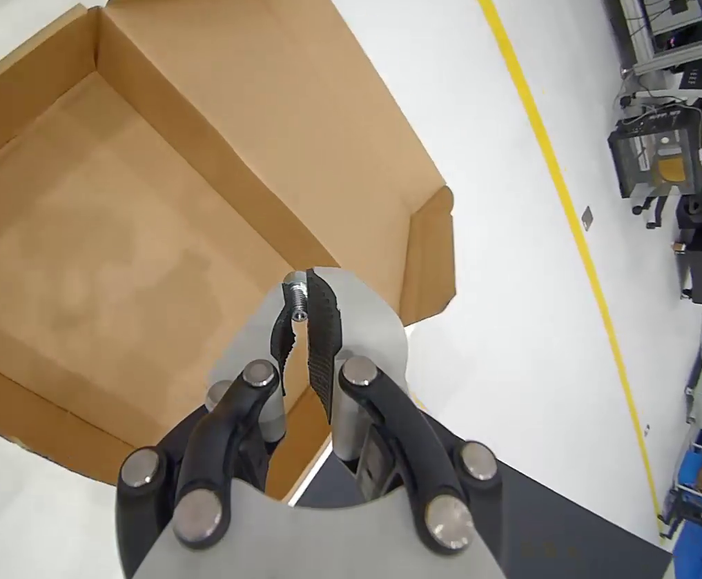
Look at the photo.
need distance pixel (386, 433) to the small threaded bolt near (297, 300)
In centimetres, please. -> 6.1 cm.
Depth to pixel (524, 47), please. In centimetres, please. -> 162.4 cm.
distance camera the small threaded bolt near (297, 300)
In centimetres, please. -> 12.1 cm.
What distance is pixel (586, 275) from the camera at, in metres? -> 2.225 m.
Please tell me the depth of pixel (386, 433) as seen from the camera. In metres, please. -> 0.076 m.
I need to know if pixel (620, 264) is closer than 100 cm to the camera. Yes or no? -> No.
